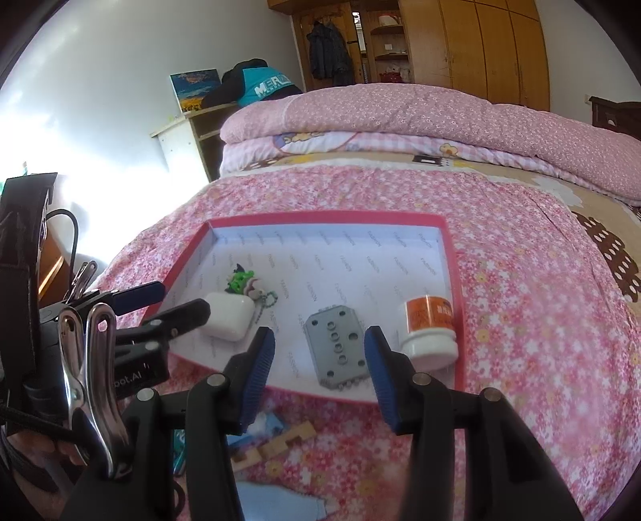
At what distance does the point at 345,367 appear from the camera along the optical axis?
16.8cm

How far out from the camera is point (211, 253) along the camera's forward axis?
11.52 inches

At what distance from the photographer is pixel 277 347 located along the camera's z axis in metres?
0.194

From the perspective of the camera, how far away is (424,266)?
0.220 m

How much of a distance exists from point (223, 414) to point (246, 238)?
257 mm

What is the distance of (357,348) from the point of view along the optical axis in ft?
0.578

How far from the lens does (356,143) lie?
2.070 feet

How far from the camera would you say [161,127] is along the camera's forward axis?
1.094 m

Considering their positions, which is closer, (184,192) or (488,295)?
(488,295)

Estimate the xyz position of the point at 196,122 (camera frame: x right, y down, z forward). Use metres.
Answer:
(-0.698, -0.827, 1.086)

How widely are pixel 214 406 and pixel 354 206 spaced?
0.336 m

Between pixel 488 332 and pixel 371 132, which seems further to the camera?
pixel 371 132

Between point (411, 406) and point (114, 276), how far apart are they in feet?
1.454

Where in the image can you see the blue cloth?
(280, 505)

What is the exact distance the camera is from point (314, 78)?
249.6 centimetres

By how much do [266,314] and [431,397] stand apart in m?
0.174

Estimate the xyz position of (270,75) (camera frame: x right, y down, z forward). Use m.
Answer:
(-0.328, -1.259, 1.215)

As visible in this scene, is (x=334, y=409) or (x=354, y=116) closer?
(x=334, y=409)
